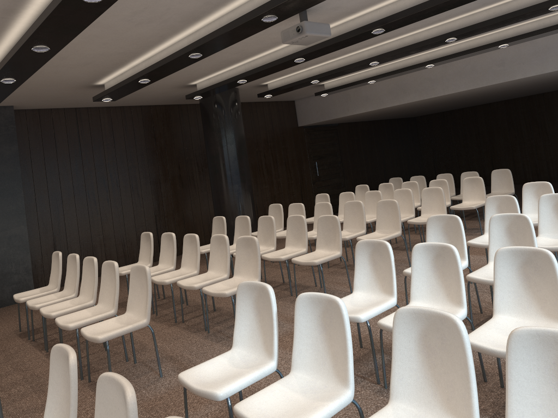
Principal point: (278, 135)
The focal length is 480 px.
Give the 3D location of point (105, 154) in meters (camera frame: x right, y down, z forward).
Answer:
(-3.32, 0.36, 9.13)

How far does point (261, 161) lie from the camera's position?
38.0 ft

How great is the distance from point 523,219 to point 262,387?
8.37 feet

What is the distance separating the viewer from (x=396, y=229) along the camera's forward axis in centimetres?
642

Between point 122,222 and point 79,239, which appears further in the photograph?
point 122,222

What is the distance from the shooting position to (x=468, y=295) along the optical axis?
402 centimetres

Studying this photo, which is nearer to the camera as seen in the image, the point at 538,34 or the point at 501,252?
the point at 501,252

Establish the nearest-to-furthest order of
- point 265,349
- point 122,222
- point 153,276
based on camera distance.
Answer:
1. point 265,349
2. point 153,276
3. point 122,222

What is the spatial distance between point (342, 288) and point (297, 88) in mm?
4142

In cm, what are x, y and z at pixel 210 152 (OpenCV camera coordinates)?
(-129, 32, 901)

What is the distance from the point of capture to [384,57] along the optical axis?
7048 mm

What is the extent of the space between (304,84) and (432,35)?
8.36 ft

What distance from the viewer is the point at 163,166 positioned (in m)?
9.88

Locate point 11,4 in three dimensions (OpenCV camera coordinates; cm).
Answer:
(-211, -103, 376)

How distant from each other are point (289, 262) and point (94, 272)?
3.39 meters

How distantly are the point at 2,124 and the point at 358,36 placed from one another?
19.3 ft

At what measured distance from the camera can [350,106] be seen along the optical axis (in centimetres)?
1116

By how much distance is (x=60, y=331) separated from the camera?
4.52m

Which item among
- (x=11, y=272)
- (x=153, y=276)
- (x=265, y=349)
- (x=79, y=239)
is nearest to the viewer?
(x=265, y=349)

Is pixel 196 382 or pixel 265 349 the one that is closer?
pixel 196 382

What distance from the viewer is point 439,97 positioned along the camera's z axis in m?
9.80

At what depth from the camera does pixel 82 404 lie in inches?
145

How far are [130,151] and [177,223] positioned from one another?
1805 millimetres
